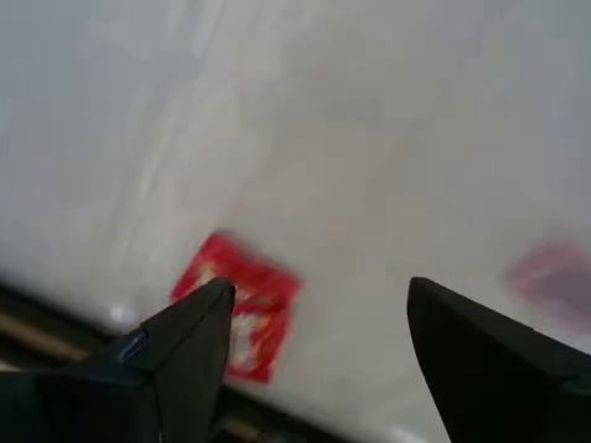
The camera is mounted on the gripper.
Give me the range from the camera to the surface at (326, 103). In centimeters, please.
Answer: 26.5 centimeters.
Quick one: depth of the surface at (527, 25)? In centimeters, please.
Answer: 24.7 centimeters.
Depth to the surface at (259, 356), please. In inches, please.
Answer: 13.2 inches.
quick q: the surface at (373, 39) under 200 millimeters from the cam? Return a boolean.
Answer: False
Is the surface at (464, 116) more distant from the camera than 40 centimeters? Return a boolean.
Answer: False
